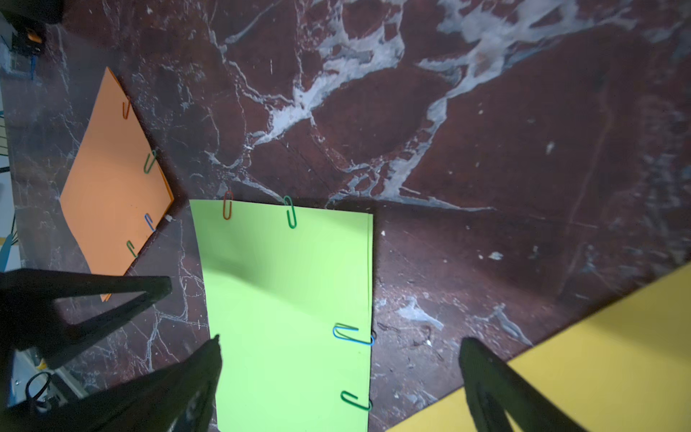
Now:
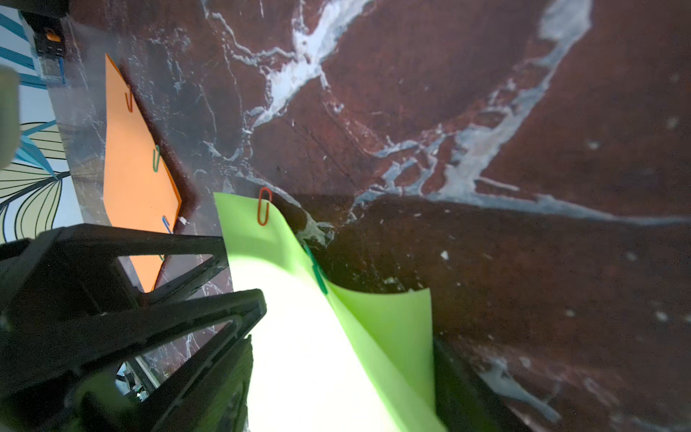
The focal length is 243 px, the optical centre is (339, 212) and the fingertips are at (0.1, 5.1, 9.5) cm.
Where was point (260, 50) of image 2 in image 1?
[267, 93]
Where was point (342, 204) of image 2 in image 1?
[319, 202]
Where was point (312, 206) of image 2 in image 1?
[296, 203]
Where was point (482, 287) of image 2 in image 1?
[403, 251]
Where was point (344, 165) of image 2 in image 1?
[322, 176]
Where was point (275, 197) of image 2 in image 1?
[267, 197]
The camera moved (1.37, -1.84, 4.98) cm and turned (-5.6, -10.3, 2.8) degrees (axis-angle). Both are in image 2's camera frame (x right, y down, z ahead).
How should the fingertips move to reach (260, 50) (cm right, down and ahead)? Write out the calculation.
Match in image 1: (267, 93)
Lens distortion: small
With the camera's turn undone = (267, 93) rotated by (5.6, 10.3, -2.8) degrees = (304, 70)
Shift in x = 304 - 260 = 44 px
Pixels from centre = 304 - 339 = -35 px
Depth = (focal length · move right - pixels from centre · move ahead) / shift = (243 · 1.37 - (-35) · 4.98) / 44 = (332.91 - (-174.3)) / 44 = 507.21 / 44 = 11.5 cm
Right of the camera ≈ -3.7 cm
Down from the camera ≈ -7.2 cm
From the fingertips = (right, down, depth) - fingertips = (-3.7, -7.2, 11.5) - (0.1, 5.1, 9.5) = (-3.8, -12.3, 2.0) cm
Between the fingers? no
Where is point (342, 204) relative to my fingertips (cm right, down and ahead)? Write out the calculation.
Match in image 1: (319, 202)
Lens distortion: small
With the camera's turn undone = (319, 202) rotated by (5.6, 10.3, -2.8) degrees = (362, 178)
Shift in y = 178 - 204 = -26 px
Pixels from centre = 178 - 212 = -34 px
Depth = (focal length · move down - pixels from centre · move ahead) / shift = (243 · (-1.84) - (-34) · 4.98) / (-26) = (-447.12 - (-169.32)) / (-26) = -277.8 / (-26) = 10.7 cm
Right of the camera = (x - centre x) · depth / focal length = (342 - 339) · 10.7 / 243 = 0.1 cm
Down from the camera = (y - centre y) · depth / focal length = (204 - 212) · 10.7 / 243 = -0.4 cm
From the fingertips = (right, down, depth) - fingertips = (0.1, -0.4, 10.7) - (0.1, 5.1, 9.5) = (0.0, -5.5, 1.2) cm
Between the fingers? no
